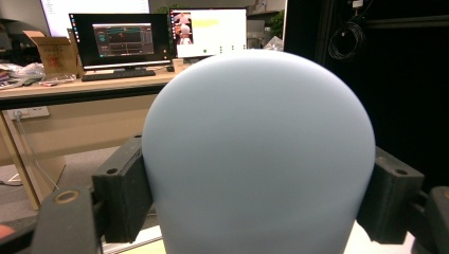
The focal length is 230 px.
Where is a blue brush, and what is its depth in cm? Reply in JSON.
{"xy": [259, 153], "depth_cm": 6.6}
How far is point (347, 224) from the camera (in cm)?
7.7
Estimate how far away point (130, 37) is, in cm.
164.7
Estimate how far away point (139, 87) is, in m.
0.964
